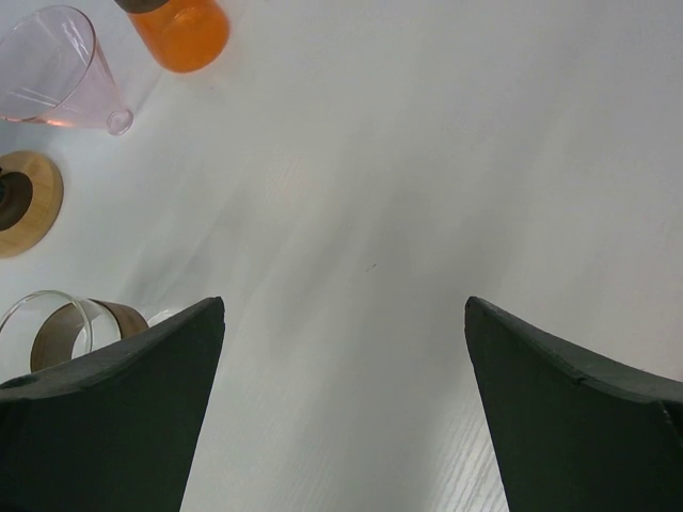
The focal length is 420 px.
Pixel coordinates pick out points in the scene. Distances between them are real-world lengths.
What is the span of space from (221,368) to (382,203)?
19.5 cm

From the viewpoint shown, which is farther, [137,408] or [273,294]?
[273,294]

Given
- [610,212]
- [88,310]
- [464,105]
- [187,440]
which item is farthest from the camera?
[464,105]

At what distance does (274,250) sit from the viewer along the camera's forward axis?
367 millimetres

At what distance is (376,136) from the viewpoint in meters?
0.37

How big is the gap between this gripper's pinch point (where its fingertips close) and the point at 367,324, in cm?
18.8

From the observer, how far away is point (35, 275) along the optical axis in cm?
42.0

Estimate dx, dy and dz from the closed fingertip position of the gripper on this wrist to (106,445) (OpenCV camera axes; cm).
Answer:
(-4.4, 1.8, -7.2)

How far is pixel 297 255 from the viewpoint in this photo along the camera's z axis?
0.36 meters

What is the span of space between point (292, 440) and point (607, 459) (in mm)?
290

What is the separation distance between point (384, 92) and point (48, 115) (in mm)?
296

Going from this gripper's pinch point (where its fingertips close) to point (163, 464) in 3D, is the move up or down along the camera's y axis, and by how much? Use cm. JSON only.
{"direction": "down", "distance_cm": 3.3}

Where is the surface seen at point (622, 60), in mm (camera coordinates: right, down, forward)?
(227, -163, 340)

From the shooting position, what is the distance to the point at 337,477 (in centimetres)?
31.0

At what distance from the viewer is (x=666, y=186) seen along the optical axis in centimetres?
30.9

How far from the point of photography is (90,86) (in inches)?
14.24

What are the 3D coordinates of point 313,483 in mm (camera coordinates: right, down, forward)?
(-25, 170, 312)

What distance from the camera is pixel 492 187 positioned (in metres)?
0.34

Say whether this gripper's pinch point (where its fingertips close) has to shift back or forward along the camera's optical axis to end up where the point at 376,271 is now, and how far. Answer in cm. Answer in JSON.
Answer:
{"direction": "forward", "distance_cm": 19.2}

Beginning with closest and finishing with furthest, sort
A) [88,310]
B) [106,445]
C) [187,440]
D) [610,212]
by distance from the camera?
[106,445], [187,440], [88,310], [610,212]

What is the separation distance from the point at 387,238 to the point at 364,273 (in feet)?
0.12

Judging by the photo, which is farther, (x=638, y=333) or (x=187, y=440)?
(x=638, y=333)

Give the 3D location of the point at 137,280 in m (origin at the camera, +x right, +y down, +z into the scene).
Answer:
(-0.197, 0.020, 0.391)

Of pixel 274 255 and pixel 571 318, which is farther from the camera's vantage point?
pixel 274 255

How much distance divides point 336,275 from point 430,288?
0.254ft

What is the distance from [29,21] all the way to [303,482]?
0.46m

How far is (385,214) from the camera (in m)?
0.35
